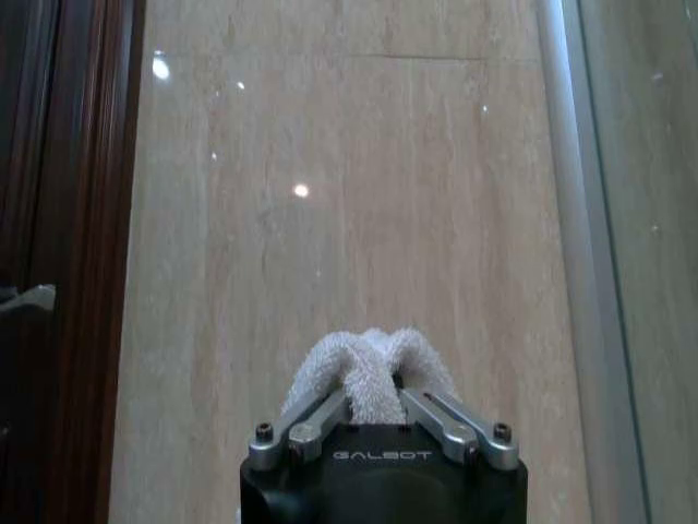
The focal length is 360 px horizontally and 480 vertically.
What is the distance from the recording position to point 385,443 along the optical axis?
0.140m

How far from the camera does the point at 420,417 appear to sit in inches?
6.34

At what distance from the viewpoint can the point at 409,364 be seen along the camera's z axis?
0.196m
